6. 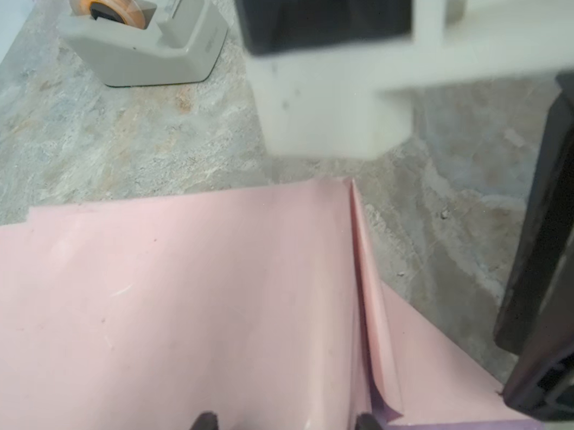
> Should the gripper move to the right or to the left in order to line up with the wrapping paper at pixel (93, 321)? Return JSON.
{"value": "left"}
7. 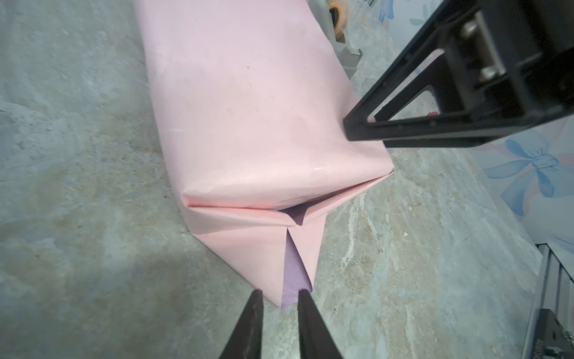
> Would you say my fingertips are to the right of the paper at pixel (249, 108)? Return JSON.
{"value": true}
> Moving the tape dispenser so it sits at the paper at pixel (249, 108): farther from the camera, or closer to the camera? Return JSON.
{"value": "closer"}
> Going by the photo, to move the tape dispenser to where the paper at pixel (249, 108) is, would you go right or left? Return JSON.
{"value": "left"}
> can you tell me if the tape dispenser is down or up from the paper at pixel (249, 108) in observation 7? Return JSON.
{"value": "up"}
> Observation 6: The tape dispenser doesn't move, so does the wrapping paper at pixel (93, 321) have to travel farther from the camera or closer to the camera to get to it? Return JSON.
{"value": "farther"}
